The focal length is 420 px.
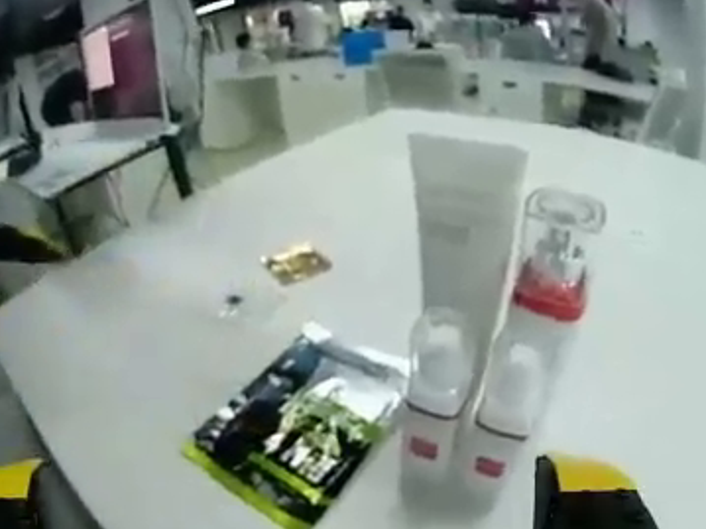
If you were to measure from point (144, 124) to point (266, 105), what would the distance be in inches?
109.58

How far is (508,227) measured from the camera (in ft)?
0.634

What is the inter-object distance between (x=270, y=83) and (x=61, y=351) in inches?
122.75

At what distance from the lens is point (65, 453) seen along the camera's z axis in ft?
0.814

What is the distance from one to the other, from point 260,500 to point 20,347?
36.3 centimetres

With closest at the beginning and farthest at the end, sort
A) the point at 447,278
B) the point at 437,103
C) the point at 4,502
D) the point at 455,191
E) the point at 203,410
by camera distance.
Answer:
1. the point at 4,502
2. the point at 455,191
3. the point at 447,278
4. the point at 203,410
5. the point at 437,103

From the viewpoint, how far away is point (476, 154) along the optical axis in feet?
0.611

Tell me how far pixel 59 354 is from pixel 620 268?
24.90 inches

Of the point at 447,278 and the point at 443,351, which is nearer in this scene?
the point at 443,351

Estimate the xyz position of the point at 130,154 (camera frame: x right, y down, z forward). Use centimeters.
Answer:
(-34.8, -18.1, 58.1)

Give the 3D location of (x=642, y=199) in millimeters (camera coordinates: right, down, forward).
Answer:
(493, -112, 575)

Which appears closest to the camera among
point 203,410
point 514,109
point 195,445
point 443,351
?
point 443,351

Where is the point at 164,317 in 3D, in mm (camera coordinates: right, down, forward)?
(-197, 55, 403)

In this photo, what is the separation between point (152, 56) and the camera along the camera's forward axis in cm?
56.8

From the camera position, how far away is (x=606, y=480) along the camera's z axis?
77 millimetres

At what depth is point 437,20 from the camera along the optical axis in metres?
4.443

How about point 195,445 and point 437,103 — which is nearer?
point 195,445

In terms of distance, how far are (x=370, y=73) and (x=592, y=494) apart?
8.864ft

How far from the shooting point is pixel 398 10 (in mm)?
4524

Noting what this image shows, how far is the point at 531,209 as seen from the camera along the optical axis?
182mm

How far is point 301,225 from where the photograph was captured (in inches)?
22.20

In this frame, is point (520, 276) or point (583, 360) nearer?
point (520, 276)

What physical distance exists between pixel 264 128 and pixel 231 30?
7.490 ft
